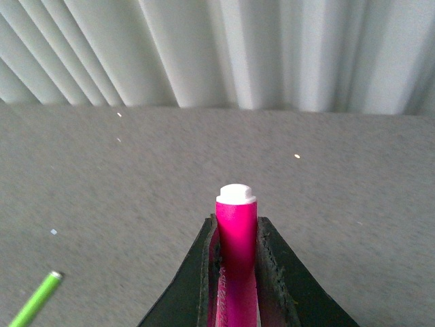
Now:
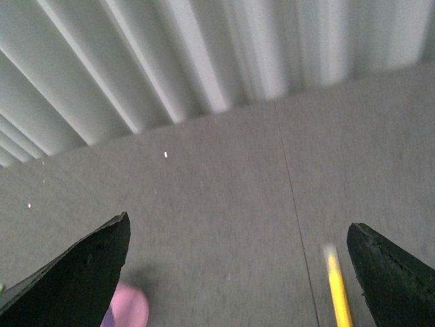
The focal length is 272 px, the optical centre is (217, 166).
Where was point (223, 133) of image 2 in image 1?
[391, 151]
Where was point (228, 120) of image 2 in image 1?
[397, 134]
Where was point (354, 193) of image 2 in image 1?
out of view
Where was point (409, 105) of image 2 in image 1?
out of view
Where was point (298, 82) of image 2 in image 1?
out of view
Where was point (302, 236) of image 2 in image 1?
out of view
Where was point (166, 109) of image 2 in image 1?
[304, 94]
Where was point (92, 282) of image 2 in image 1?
on the gripper
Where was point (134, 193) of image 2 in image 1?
hidden
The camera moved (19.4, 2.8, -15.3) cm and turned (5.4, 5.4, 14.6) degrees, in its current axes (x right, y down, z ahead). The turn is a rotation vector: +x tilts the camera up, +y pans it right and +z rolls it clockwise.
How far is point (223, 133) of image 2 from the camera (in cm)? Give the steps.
Same point in image 1: (391, 151)
Lens distortion: small
Corrected for the turn = (391, 151) rotated by (-5.4, -5.4, -14.6) degrees = (350, 139)
Parallax in x = 350 − 223 = 127 px
Pixels from centre = 350 − 217 = 133 px
Depth = (focal length × move right − pixels from centre × move ahead) ÷ parallax = (272 × 19.4 − 133 × (-15.3)) ÷ 127 = (5276.8 − (-2034.9)) ÷ 127 = 7311.7 ÷ 127 = 57.6 cm
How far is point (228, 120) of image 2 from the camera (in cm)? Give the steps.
Same point in image 1: (397, 134)
Lens distortion: small
Corrected for the turn = (397, 134) rotated by (-5.4, -5.4, -14.6) degrees = (351, 122)
Parallax in x = 351 − 228 = 123 px
Pixels from centre = 351 − 217 = 134 px
Depth = (focal length × move right − pixels from centre × move ahead) ÷ parallax = (272 × 19.4 − 134 × (-15.3)) ÷ 123 = (5276.8 − (-2050.2)) ÷ 123 = 7327 ÷ 123 = 59.6 cm
